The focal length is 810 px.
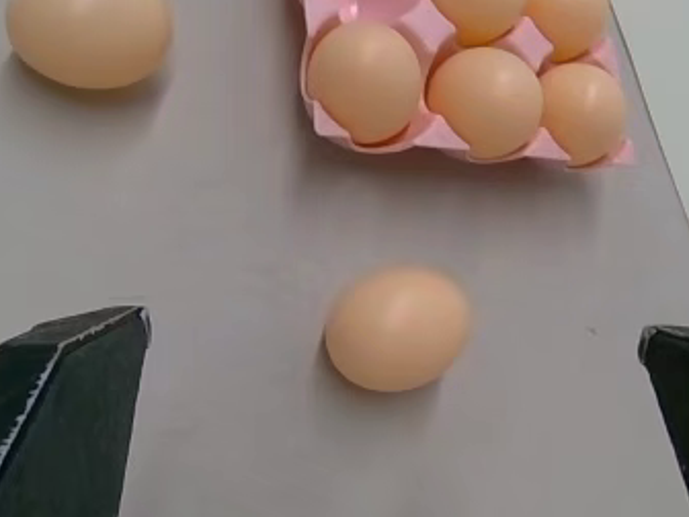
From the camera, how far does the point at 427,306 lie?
23.8 centimetres

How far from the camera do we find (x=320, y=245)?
266 mm

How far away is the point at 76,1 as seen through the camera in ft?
0.764

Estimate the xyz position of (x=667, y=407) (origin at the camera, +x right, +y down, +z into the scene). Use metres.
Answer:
(0.039, 0.018, 0.097)

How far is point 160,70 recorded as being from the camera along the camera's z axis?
27.0cm

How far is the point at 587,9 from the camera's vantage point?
0.316 meters

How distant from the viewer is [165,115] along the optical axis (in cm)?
26.3

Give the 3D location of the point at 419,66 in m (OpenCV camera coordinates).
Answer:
(0.025, -0.063, 0.270)

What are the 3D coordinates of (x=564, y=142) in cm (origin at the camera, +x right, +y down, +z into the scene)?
(8.1, -4.2, 29.9)

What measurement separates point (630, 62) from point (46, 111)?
264mm

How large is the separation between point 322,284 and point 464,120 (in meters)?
0.076

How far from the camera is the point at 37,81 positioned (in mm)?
250

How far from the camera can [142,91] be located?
0.863ft

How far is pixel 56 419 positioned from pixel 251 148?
0.687ft

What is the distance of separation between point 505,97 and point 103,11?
0.435ft

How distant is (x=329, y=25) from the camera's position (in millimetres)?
272

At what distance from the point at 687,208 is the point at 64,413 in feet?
1.087

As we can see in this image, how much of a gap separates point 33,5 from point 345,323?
0.126 meters
